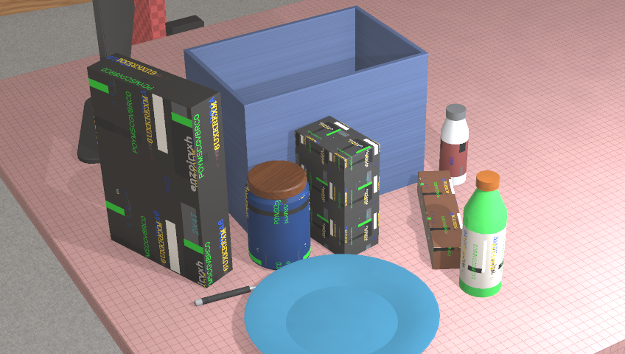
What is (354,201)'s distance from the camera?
5.139 ft

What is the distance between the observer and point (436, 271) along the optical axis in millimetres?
1584

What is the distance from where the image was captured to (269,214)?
5.040 feet

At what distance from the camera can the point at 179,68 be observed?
6.951 ft

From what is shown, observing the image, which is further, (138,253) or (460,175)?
(460,175)

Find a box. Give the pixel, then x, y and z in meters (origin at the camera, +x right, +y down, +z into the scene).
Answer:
(440,218), at (0.182, 0.059, 1.624)

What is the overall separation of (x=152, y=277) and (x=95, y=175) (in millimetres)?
295

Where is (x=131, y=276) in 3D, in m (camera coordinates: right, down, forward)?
(-0.251, 0.139, 1.586)

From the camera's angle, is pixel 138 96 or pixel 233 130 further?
pixel 233 130

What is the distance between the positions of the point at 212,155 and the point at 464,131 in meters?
0.439

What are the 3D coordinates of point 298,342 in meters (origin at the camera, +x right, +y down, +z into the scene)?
(-0.017, 0.211, 1.457)

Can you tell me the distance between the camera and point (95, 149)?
186.0 centimetres

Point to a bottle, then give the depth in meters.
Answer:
(455,143), 1.727 meters

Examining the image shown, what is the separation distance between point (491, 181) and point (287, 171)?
0.283 metres

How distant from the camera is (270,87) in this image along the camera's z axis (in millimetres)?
1791

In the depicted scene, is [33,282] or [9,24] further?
[9,24]

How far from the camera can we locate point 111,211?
1.626 m

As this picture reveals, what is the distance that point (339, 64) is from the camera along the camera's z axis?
6.035 ft

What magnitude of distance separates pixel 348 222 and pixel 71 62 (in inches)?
32.01
